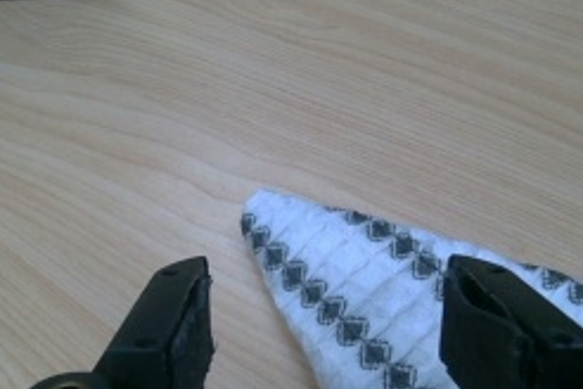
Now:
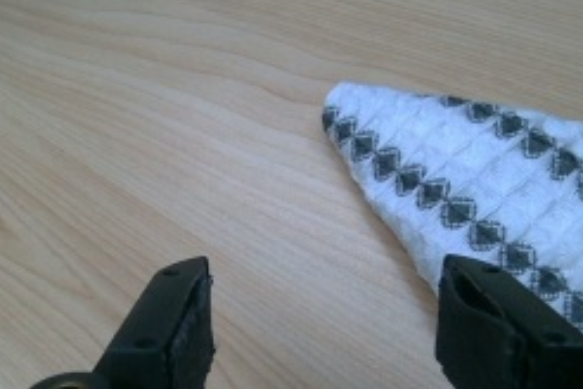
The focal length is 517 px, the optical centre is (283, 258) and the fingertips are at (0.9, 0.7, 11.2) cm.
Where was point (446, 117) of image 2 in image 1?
[348, 235]
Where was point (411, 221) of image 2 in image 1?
[311, 335]
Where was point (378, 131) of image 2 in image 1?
[288, 244]
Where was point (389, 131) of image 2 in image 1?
[298, 245]
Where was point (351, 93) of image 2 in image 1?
[267, 203]
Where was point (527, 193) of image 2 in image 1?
[413, 314]
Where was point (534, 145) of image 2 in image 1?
[422, 268]
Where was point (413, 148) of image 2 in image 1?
[317, 263]
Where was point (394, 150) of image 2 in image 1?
[301, 264]
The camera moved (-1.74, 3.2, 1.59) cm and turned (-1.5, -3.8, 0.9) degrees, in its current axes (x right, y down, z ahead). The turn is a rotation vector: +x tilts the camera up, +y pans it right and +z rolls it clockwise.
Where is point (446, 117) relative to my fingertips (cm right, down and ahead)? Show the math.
In image 1: (348, 235)
Lens distortion: small
Corrected for the turn = (348, 235) rotated by (1.5, 3.8, -0.9) degrees = (383, 220)
Disparity in y = 220 - 117 = 103 px
Pixels from centre = 220 - 258 = -38 px
Depth = (focal length * move down - pixels from centre * move ahead) / disparity = (517 * 3.2 - (-38) * 1.59) / 103 = (1654.4 - (-60.42)) / 103 = 1714.82 / 103 = 16.6 cm
Right of the camera = (x - centre x) * depth / focal length = (446 - 283) * 16.6 / 517 = 5.2 cm
Down from the camera = (y - centre y) * depth / focal length = (117 - 258) * 16.6 / 517 = -4.5 cm
Offset = (right, down, depth) - fingertips = (5.2, -4.5, 16.6) - (0.9, 0.7, 11.2) = (4.3, -5.2, 5.4) cm
Between the fingers? no
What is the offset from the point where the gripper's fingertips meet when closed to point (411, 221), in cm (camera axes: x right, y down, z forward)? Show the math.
In image 1: (311, 335)
Lens distortion: small
Corrected for the turn = (311, 335) rotated by (1.5, 3.8, -0.9) degrees = (347, 321)
Disparity in y = 321 - 221 = 100 px
Pixels from centre = 321 - 258 = 63 px
Depth = (focal length * move down - pixels from centre * move ahead) / disparity = (517 * 3.2 - 63 * 1.59) / 100 = (1654.4 - 100.17) / 100 = 1554.23 / 100 = 15.5 cm
Right of the camera = (x - centre x) * depth / focal length = (411 - 283) * 15.5 / 517 = 3.8 cm
Down from the camera = (y - centre y) * depth / focal length = (221 - 258) * 15.5 / 517 = -1.1 cm
Offset = (right, down, depth) - fingertips = (3.8, -1.1, 15.5) - (0.9, 0.7, 11.2) = (2.9, -1.8, 4.3) cm
Between the fingers? no
